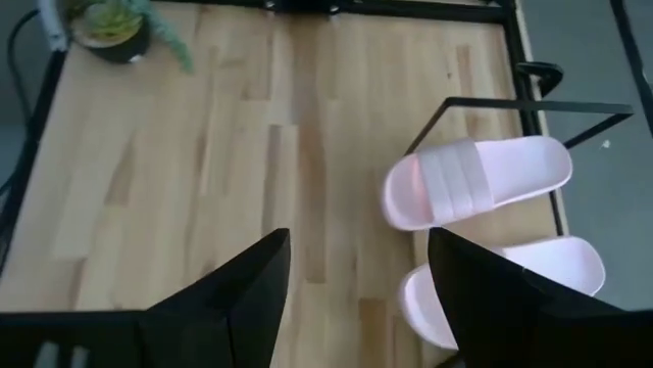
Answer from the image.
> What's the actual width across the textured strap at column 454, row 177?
70 millimetres.
